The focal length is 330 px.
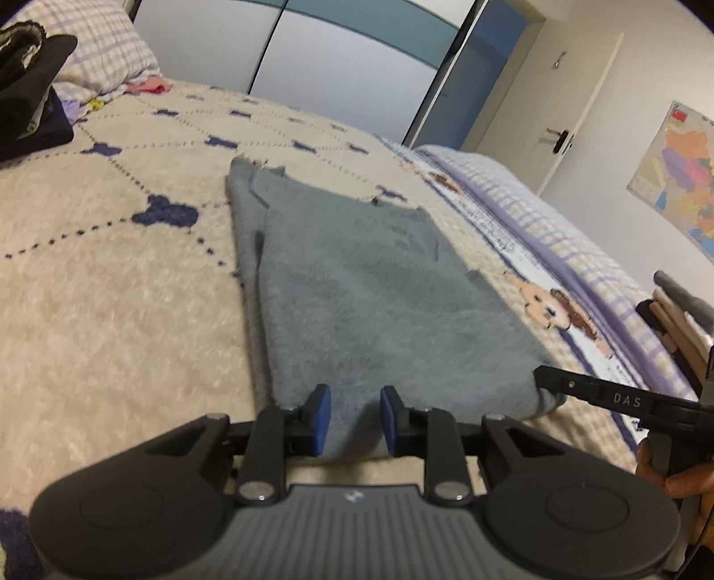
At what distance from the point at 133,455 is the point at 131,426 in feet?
0.23

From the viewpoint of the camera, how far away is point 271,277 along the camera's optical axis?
0.639 feet

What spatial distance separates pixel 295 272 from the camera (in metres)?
0.21

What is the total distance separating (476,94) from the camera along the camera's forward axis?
8.189ft

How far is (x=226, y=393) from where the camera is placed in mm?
152

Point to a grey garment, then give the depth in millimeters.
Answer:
(371,285), 245 millimeters

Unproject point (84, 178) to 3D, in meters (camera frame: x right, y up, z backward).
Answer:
(-0.279, 0.140, -0.238)

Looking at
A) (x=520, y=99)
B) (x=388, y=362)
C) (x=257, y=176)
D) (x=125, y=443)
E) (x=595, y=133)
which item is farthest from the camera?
(x=520, y=99)

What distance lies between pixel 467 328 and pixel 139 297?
24.1cm

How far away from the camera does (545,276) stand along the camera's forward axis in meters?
0.58

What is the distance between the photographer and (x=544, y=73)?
5.286 feet

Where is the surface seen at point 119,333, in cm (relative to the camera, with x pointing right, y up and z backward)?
(-12.6, -1.0, -14.7)

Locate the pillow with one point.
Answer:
[102,49]

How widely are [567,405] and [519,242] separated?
1.831ft

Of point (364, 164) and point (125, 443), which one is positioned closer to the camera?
point (125, 443)

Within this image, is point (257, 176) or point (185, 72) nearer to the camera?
point (257, 176)

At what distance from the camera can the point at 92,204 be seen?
0.704ft

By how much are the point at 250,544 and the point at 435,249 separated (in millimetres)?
379

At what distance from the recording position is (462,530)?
0.05m

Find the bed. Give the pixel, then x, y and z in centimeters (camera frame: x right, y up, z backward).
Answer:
[112, 276], at (-15.5, 2.4, -17.1)
